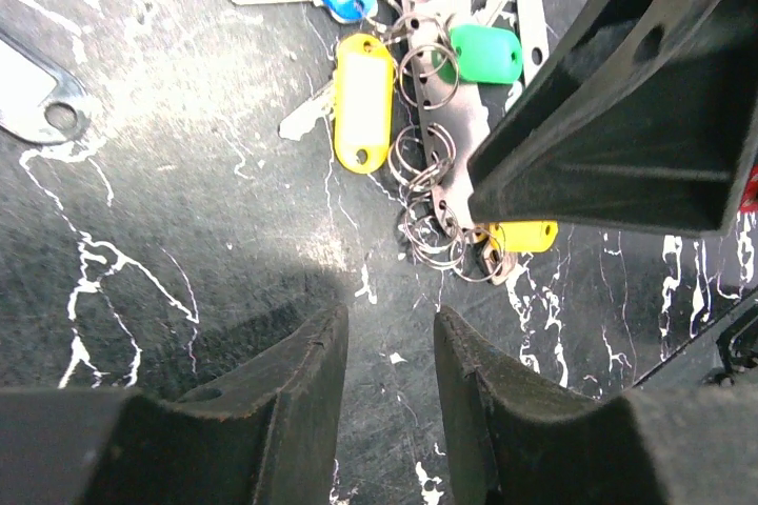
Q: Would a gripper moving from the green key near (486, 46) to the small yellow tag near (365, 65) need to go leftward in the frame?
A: yes
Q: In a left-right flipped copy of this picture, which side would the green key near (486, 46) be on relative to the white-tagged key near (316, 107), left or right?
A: left
